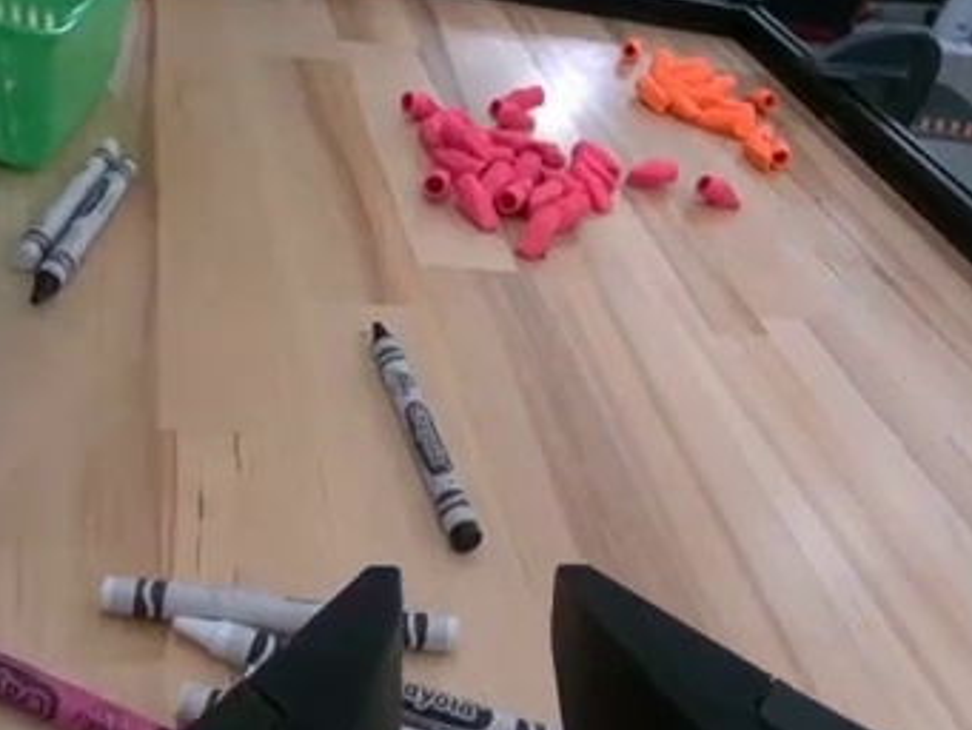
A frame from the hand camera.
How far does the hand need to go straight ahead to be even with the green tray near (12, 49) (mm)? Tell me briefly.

To be level with the green tray near (12, 49), the gripper must still advance 222 millimetres.

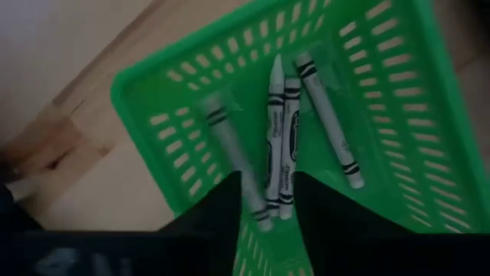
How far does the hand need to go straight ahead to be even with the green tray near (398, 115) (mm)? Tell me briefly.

To be level with the green tray near (398, 115), the gripper must still advance 17 millimetres.

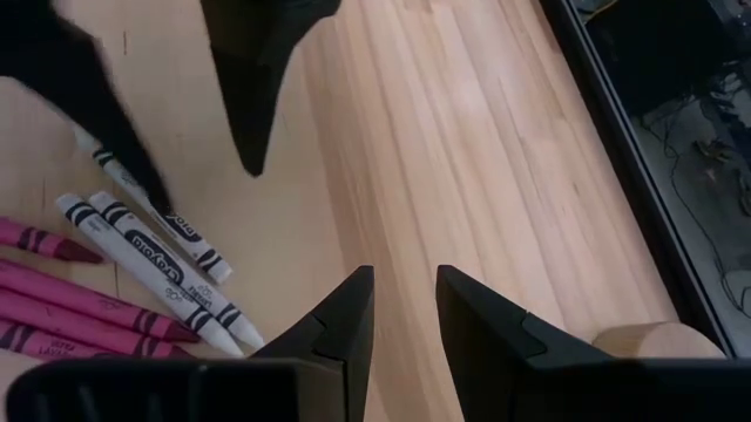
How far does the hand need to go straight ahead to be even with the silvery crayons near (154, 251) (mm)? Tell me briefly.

To be level with the silvery crayons near (154, 251), the gripper must still advance 41 millimetres.

